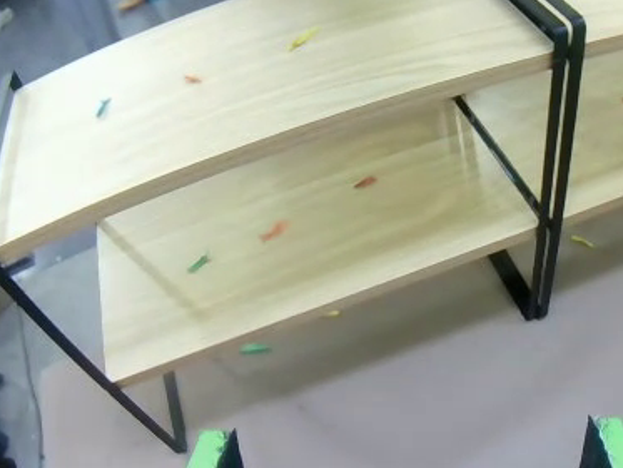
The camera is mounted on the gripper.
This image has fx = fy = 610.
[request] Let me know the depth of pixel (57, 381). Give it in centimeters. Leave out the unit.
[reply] 70.4
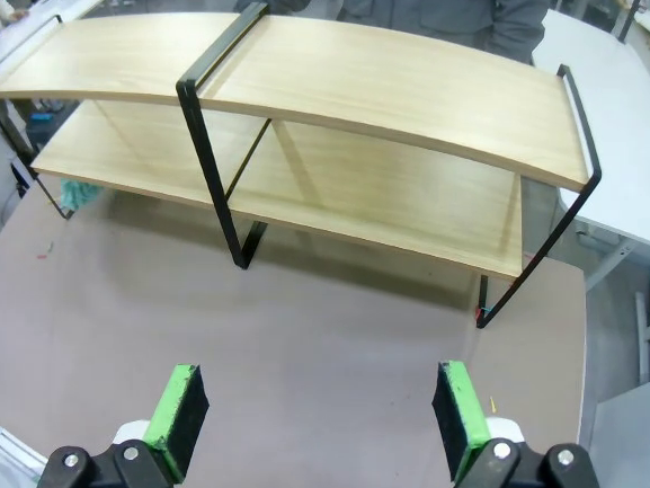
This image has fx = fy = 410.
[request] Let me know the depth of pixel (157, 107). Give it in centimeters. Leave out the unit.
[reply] 65.3
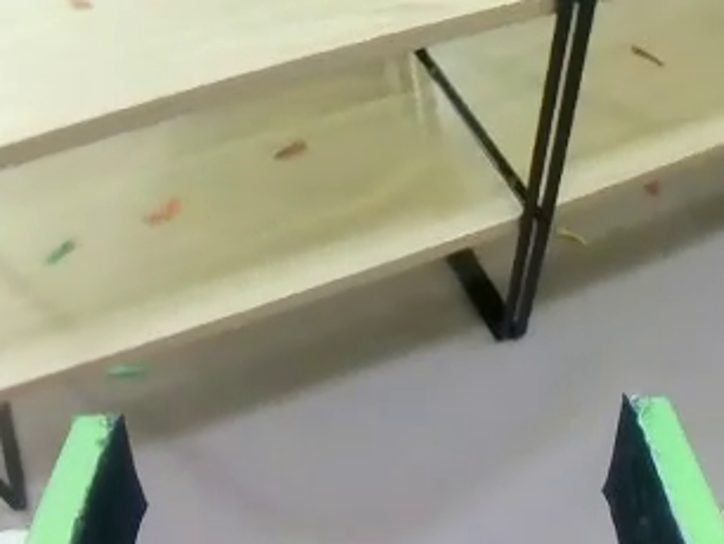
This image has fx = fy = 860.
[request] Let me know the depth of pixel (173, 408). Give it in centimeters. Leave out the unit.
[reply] 65.2
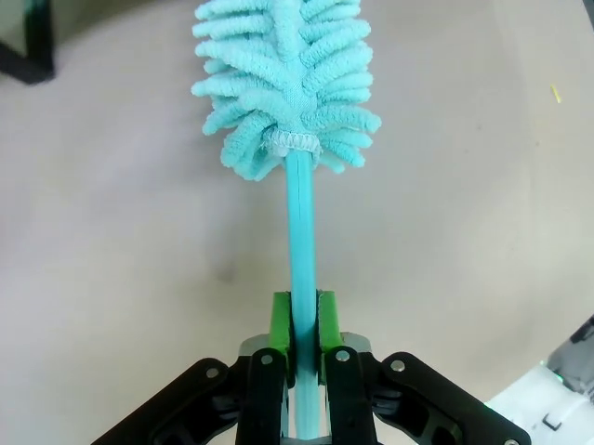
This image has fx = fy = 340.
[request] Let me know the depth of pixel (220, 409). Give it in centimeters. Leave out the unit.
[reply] 9.7
